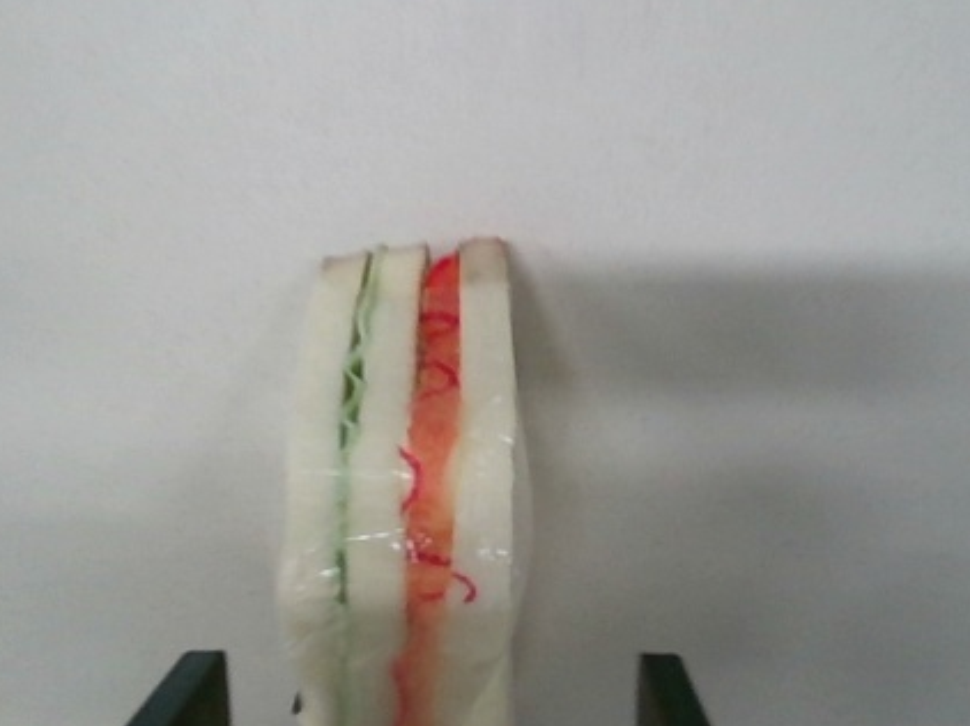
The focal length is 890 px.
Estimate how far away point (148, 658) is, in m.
0.267
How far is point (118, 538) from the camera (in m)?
0.255
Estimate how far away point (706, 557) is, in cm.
24.4
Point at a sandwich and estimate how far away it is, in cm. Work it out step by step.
Location: (403, 568)
Edge pixels: (278, 585), (520, 592)
Size in pixels = sqrt((520 - 278)**2 + (592 - 585)**2) = 242 px
Physical size ~ 4.8 cm
Distance from the camera = focal length * physical size / size in pixels = 890 * 4.8 / 242 = 17.7 cm
